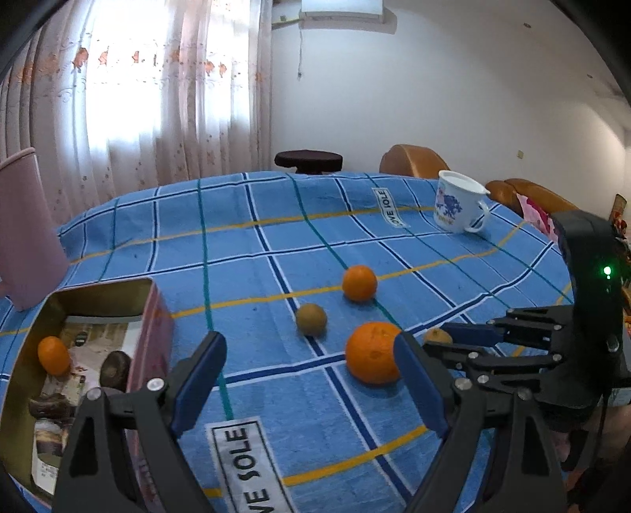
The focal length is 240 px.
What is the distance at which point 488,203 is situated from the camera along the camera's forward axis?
0.410m

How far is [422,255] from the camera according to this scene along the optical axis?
0.305 meters

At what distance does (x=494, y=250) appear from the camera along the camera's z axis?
33.6 centimetres

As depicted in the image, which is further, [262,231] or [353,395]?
[262,231]

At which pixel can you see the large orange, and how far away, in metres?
(371, 352), 0.147 metres

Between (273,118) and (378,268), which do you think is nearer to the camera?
(378,268)

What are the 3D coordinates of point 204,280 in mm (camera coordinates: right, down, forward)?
(-112, 12, 243)

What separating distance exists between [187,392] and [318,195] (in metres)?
0.355

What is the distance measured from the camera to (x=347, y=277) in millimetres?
223

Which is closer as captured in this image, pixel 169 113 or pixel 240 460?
pixel 240 460

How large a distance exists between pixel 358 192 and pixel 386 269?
0.179 meters

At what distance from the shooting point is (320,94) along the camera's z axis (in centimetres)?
196.2

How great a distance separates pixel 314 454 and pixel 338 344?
0.092 m

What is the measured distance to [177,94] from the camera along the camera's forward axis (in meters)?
0.887

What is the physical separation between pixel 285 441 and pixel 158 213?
1.153 ft

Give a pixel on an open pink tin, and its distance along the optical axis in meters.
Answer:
[152, 316], 0.149 meters

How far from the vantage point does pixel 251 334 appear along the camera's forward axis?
19.0 cm

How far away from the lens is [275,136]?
2.267 metres

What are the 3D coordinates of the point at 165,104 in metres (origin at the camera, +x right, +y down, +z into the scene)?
(-0.764, -0.886, 0.893)
